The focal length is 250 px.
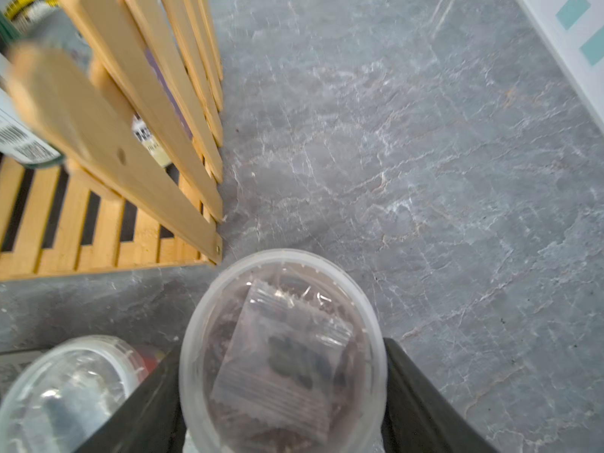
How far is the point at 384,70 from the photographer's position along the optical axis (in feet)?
0.94

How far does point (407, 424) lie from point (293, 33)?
1.150ft

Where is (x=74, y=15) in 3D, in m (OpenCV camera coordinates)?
(-0.067, -0.058, 0.067)

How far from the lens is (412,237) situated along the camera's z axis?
0.23 m

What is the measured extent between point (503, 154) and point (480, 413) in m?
0.21

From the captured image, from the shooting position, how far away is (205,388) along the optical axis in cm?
8.2

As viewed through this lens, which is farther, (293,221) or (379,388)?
(293,221)

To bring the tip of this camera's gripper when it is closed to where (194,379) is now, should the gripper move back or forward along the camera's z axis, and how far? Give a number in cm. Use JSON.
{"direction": "back", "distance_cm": 1.7}

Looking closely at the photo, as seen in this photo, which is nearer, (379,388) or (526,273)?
(379,388)

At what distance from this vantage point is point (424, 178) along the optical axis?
248mm

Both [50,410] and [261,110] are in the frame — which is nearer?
[50,410]

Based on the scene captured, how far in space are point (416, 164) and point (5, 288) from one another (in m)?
0.37

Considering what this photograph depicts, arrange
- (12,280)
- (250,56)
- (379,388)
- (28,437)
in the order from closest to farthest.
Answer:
1. (379,388)
2. (28,437)
3. (12,280)
4. (250,56)

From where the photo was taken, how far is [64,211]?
19.3cm

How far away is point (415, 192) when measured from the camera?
0.24m

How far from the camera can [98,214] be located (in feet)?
0.66

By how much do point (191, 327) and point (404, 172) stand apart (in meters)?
0.23

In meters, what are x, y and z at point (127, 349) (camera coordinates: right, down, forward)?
(-0.096, 0.063, 0.133)

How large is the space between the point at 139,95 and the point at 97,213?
0.16m

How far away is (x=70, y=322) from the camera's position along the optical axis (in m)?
0.19

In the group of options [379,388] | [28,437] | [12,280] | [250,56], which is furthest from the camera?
[250,56]

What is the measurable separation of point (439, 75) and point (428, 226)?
0.17 metres

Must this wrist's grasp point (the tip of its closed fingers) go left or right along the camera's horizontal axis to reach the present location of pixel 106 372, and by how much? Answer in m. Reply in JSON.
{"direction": "left", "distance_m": 0.098}

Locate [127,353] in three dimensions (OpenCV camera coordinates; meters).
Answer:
(-0.095, 0.064, 0.132)

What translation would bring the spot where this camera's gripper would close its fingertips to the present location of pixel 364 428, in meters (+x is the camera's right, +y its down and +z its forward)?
(0.026, 0.009, -0.016)

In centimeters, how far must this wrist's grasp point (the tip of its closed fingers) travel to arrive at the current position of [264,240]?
12.9

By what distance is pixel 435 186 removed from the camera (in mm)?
246
